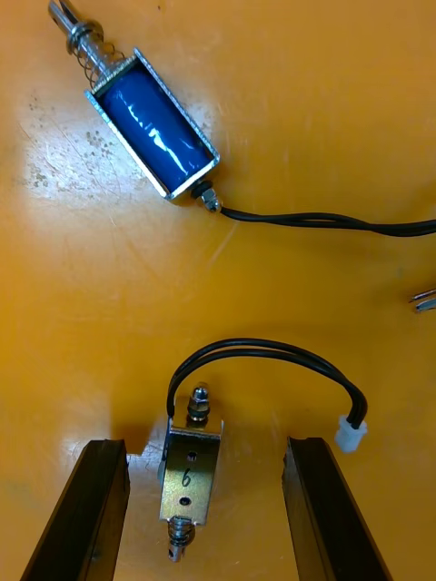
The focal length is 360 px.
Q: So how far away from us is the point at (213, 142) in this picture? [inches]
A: 3.6 in.
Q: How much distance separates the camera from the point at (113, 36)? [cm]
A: 8.6 cm.
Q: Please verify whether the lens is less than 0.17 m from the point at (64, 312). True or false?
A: True.
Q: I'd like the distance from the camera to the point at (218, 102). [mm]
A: 88 mm.
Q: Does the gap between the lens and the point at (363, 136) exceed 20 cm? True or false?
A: False.
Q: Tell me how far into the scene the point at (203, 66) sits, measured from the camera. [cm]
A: 8.7 cm.
